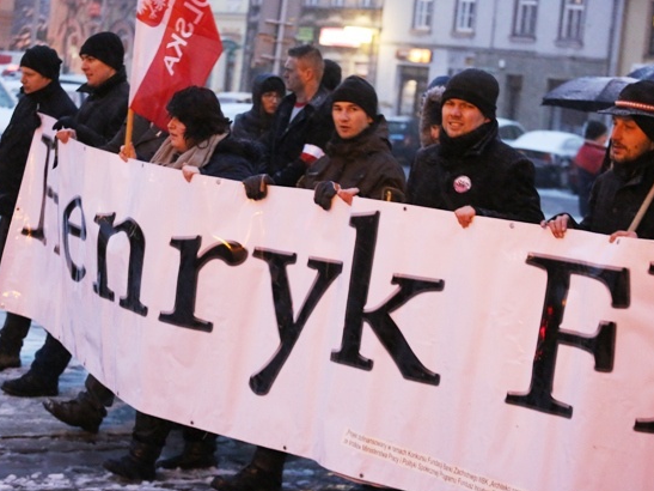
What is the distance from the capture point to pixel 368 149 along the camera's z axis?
674cm

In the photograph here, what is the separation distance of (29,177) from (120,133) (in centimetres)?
83

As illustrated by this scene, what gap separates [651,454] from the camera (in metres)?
5.40

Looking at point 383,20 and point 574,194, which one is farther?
point 383,20

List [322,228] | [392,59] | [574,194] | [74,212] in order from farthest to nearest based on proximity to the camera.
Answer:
[392,59] → [574,194] → [74,212] → [322,228]

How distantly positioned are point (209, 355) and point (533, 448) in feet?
5.47

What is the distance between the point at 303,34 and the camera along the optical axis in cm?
5803

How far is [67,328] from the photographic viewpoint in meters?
7.79

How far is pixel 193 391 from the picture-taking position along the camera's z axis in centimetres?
670

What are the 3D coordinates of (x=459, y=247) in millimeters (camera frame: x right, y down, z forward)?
(499, 7, 5847)

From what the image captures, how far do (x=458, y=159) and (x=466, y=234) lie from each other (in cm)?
60

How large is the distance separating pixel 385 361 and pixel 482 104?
1.12 m

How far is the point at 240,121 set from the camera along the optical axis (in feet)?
37.6

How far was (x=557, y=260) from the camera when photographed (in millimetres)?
5586

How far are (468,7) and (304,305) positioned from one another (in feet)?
161

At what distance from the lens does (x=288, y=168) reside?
8.90m

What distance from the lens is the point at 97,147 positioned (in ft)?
25.6

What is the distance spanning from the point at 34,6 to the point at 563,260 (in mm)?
61744

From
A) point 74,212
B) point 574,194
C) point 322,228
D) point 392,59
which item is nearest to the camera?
point 322,228

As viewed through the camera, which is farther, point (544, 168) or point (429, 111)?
point (544, 168)

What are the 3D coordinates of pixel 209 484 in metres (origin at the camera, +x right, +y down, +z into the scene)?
(-0.51, 1.04, 6.78)

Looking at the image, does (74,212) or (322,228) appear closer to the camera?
(322,228)

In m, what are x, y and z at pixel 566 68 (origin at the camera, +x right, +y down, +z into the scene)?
(7.86, -5.80, 51.16)
